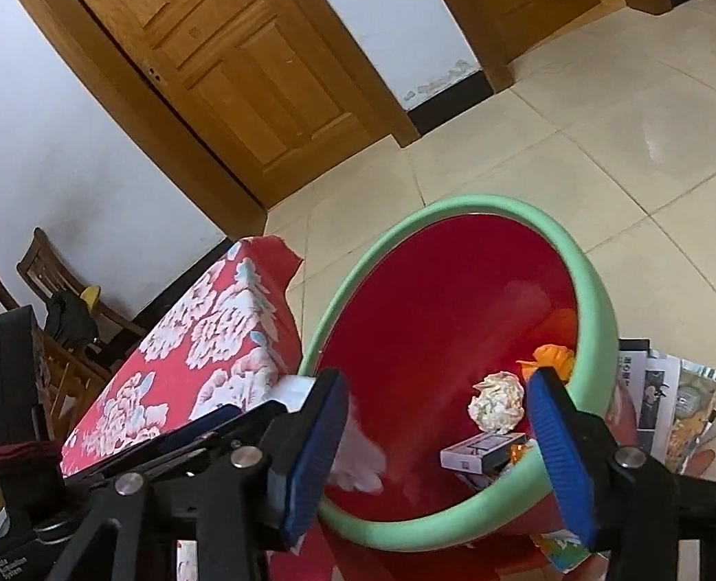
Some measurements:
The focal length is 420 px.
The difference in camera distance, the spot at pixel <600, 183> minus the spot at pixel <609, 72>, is -24 cm.
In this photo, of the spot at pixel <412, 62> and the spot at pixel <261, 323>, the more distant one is the spot at pixel <412, 62>.
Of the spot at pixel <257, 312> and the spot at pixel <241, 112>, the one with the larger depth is the spot at pixel <241, 112>.
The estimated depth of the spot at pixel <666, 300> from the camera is 64 cm.
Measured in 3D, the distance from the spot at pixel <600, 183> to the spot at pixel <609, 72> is 62 cm.
